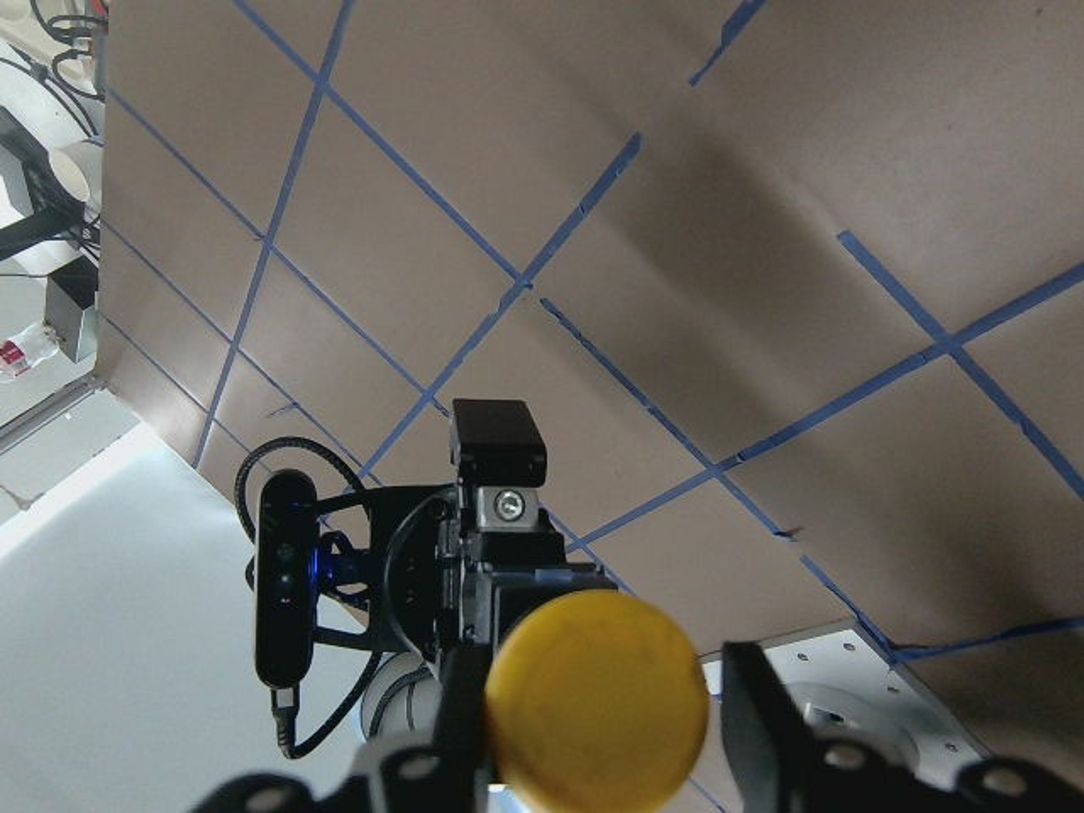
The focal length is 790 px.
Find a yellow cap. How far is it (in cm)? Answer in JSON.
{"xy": [597, 695], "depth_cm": 13.4}
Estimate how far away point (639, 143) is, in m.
0.545
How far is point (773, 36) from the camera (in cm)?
45.6
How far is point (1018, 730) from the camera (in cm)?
69.9
